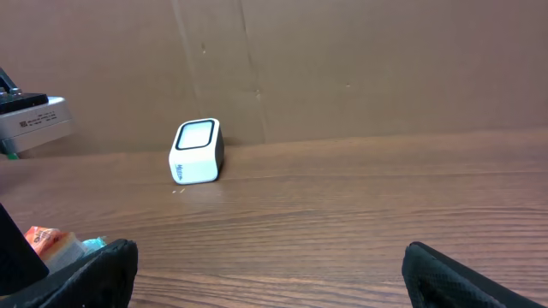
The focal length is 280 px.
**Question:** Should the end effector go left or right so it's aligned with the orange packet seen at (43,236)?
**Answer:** Left, no doubt.

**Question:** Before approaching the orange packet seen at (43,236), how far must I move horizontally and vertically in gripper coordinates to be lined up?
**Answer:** You'd move 179 mm to the left and 78 mm down.

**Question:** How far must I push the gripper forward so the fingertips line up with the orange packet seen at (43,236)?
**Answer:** Estimated 95 mm.

